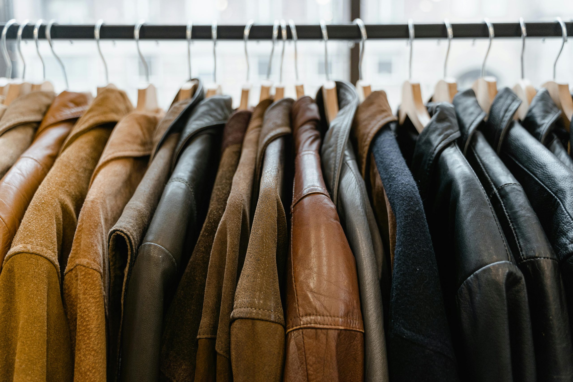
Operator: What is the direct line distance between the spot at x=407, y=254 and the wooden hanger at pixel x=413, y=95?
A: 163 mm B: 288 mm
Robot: B
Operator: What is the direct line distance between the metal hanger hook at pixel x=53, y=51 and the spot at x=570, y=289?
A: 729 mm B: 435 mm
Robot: A
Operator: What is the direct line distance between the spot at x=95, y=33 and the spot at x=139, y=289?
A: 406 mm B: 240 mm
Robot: A
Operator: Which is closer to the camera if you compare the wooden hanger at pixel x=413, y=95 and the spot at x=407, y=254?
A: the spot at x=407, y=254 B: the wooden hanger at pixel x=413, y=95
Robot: A
